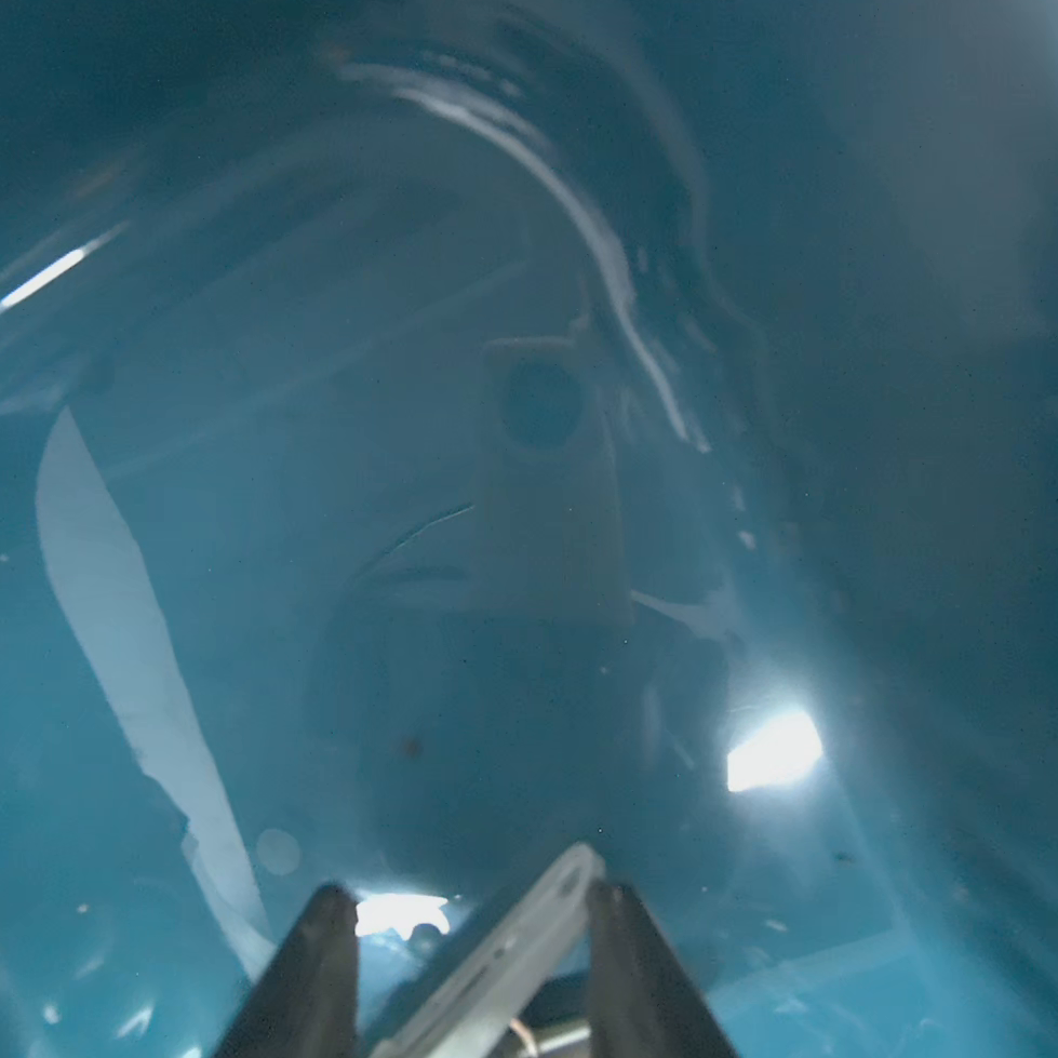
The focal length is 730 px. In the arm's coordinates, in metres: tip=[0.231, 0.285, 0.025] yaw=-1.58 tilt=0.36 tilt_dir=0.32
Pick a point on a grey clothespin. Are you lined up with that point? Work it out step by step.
Grey clothespin: at (500, 962)
Going straight down, the gripper lands at: (495, 827)
Gap right in the picture ≈ 0.001 m
Gap up in the picture ≈ -0.016 m
Picture right, in the arm's axes = (cos(yaw), sin(yaw)) = (cos(-1.58), sin(-1.58)) = (-0.009, -1.000)
Picture up, in the arm's axes = (-sin(yaw), cos(yaw)) = (1.000, -0.009)
Move = gap right · picture right + gap up · picture up = 0.001 · (-0.009, -1.000) + (-0.016) · (1.000, -0.009) = (-0.016, -0.001) m
Goal = tip + move = (0.231, 0.285) + (-0.016, -0.001) = (0.215, 0.284) m
Length of the move = √((-0.016)² + (-0.001)²) = 0.016 m
Lined up (within 0.02 m)? 0.016 < 0.02, so yes
